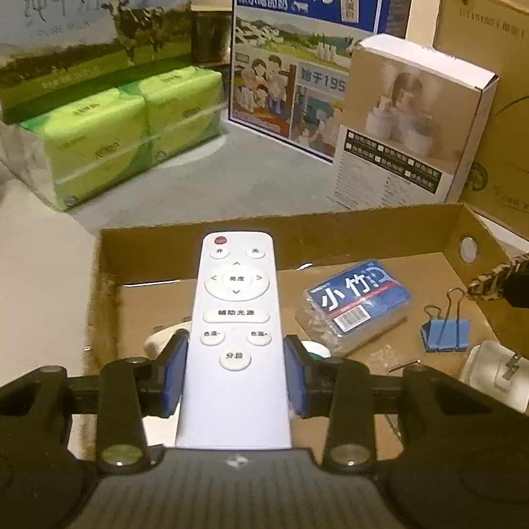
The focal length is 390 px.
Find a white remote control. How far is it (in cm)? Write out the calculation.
Position in the image: (235, 330)
Edges: (189, 340), (282, 340)
Size in the image = 282 - 189 = 93 px
Actual size: about 3.5 cm
Depth = focal length * actual size / size in the image = 390 * 3.5 / 93 = 14.7 cm
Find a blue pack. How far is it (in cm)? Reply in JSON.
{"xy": [354, 307], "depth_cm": 27.2}
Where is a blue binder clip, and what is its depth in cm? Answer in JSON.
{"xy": [446, 330], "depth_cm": 27.4}
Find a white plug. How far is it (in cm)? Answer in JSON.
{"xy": [498, 377], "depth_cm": 22.1}
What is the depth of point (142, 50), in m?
0.43
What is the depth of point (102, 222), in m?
0.38
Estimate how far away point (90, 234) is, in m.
0.37
